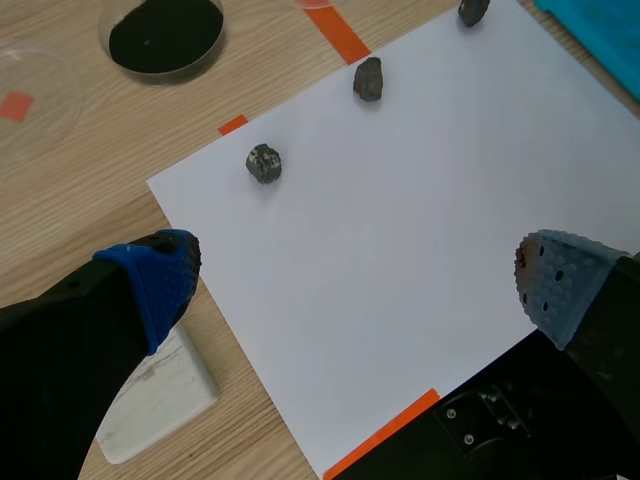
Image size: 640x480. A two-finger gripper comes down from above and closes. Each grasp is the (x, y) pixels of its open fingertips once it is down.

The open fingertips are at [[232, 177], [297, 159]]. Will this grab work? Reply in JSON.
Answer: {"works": true}

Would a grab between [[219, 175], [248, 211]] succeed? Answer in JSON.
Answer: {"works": false, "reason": "misses"}

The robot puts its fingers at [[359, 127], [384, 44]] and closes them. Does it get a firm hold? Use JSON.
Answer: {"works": true}

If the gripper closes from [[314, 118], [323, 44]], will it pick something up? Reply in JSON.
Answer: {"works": false, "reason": "misses"}

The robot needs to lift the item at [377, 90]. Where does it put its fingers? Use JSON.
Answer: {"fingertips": [[337, 84], [395, 83]]}

